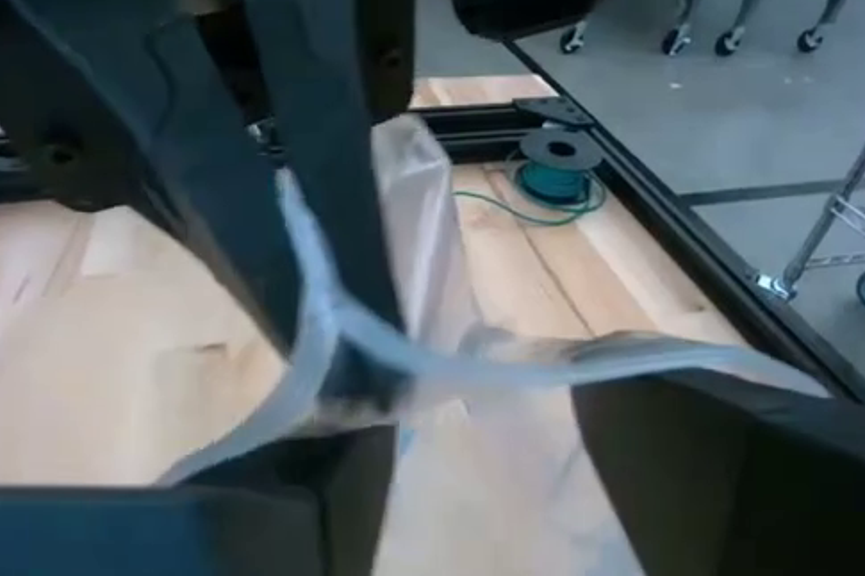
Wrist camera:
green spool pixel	<557, 163>
